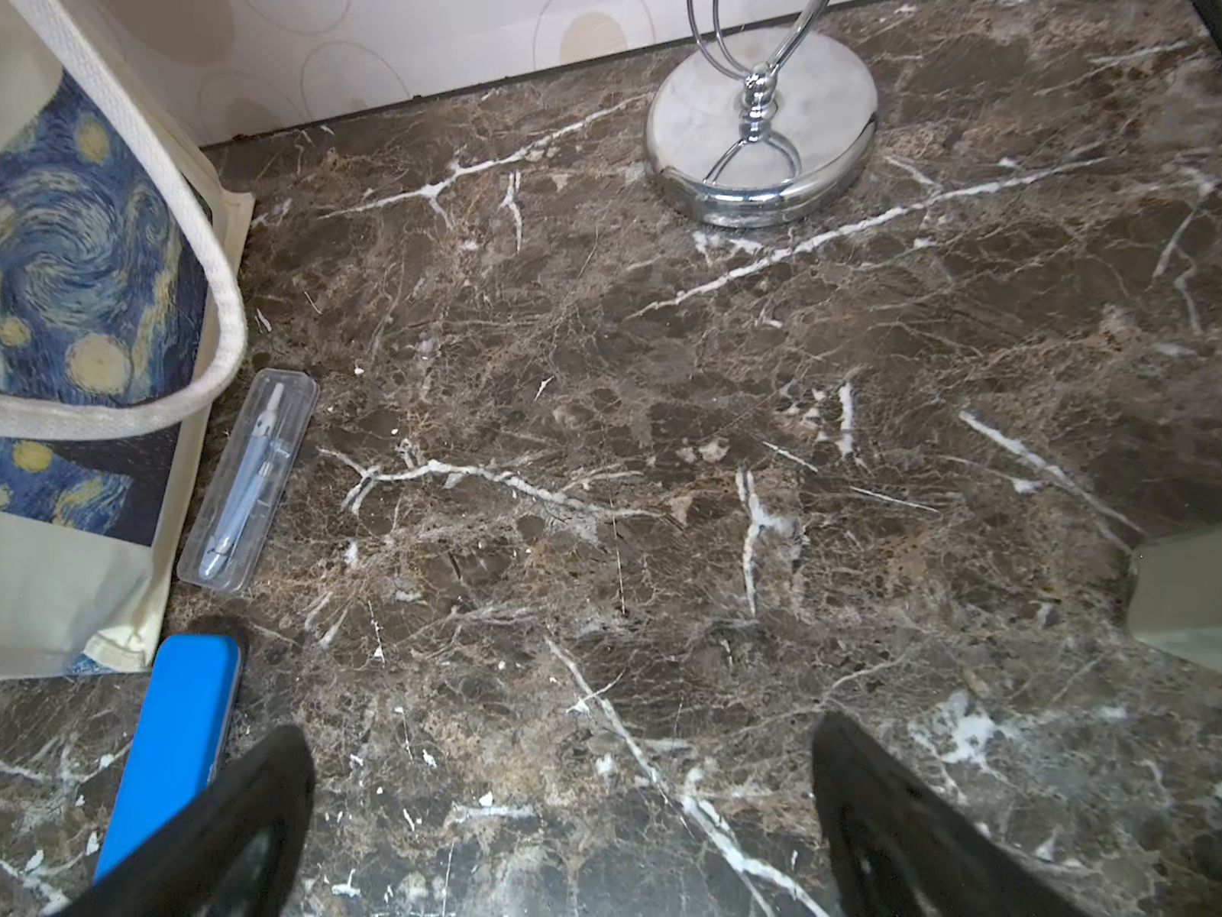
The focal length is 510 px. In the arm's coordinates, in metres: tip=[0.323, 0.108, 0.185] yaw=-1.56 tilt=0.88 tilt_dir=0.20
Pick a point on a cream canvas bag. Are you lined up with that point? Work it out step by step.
Cream canvas bag: pixel (39, 224)
Going straight down, the gripper lands at: (638, 709)
Error right in the picture ≈ -0.253 m
Error up in the picture ≈ 0.191 m
Picture right, in the arm's axes = (cos(yaw), sin(yaw)) = (cos(-1.56), sin(-1.56)) = (0.011, -1.000)
Picture up, in the arm's axes = (-sin(yaw), cos(yaw)) = (1.000, 0.011)
Move = error right * picture right + error up * picture up = -0.253 * (0.011, -1.000) + 0.191 * (1.000, 0.011) = (0.188, 0.255) m
Goal = tip + move = (0.323, 0.108) + (0.188, 0.255) = (0.511, 0.363) m
Length of the move = sqrt(0.188^2 + 0.255^2) = 0.317 m
Lined up (within 0.02 m)? 0.317 >= 0.02, so no
